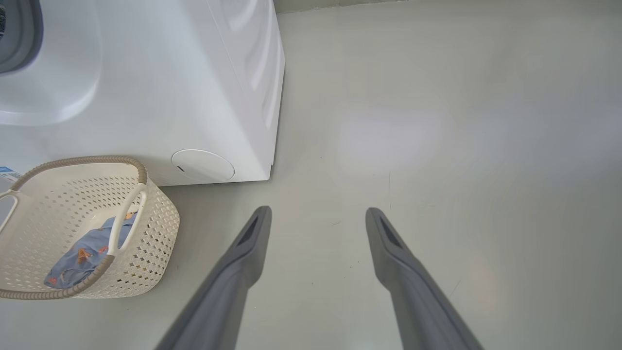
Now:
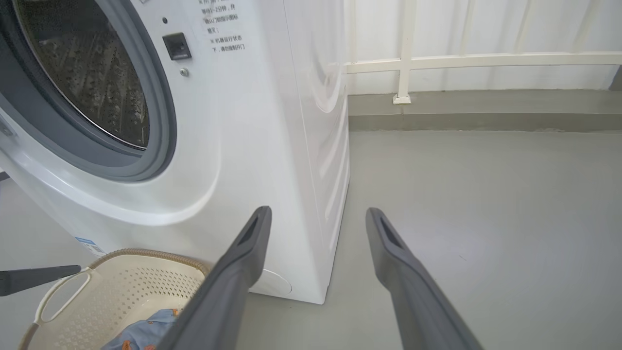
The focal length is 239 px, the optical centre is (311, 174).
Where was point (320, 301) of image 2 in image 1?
[266, 177]
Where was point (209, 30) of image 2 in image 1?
out of view
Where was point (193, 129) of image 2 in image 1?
out of view
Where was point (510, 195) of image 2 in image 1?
[440, 58]
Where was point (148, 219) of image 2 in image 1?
[51, 119]
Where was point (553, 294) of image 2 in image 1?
[468, 135]
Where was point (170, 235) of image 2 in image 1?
[83, 132]
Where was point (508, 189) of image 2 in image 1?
[439, 53]
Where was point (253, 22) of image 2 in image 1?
out of view
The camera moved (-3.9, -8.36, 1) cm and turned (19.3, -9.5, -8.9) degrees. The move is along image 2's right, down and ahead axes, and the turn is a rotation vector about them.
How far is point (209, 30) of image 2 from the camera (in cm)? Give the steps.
In image 1: out of view, so can't triangulate
Estimated depth ≈ 17.1 cm
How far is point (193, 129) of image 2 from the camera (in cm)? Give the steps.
In image 1: out of view, so can't triangulate
Estimated depth ≈ 25.8 cm
